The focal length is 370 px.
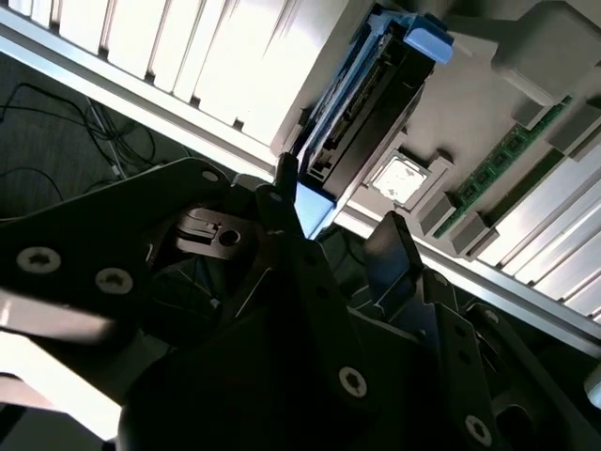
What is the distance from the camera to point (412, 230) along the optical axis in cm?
33.6

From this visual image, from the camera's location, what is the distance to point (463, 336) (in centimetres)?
9.2

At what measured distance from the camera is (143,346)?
0.068 metres

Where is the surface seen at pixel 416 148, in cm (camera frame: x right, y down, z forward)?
(9.4, -6.0, 29.7)

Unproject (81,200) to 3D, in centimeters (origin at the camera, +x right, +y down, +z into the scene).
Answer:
(-4.5, -0.5, 7.7)

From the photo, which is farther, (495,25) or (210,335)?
(495,25)

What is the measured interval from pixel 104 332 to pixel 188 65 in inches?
10.80

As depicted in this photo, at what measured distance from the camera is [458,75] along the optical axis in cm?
26.5

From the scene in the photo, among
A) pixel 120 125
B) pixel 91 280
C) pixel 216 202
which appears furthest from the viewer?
pixel 120 125

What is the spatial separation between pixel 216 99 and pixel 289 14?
86 mm

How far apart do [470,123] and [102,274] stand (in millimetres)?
287

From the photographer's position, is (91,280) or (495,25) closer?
(91,280)

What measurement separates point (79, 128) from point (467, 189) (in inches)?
50.31

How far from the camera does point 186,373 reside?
2.39 inches

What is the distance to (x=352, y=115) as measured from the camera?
0.481ft

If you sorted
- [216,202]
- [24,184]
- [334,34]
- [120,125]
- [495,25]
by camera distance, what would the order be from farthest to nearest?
[24,184] → [120,125] → [334,34] → [495,25] → [216,202]

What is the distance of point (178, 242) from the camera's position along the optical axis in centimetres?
9.8

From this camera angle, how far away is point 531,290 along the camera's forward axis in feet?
1.210

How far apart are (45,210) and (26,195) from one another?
160.0cm

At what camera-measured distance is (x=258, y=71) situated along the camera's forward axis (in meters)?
0.287

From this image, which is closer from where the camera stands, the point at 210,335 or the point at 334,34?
the point at 210,335

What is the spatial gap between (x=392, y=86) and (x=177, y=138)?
0.233m

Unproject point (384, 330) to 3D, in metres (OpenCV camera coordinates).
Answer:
(0.021, 0.026, 0.090)
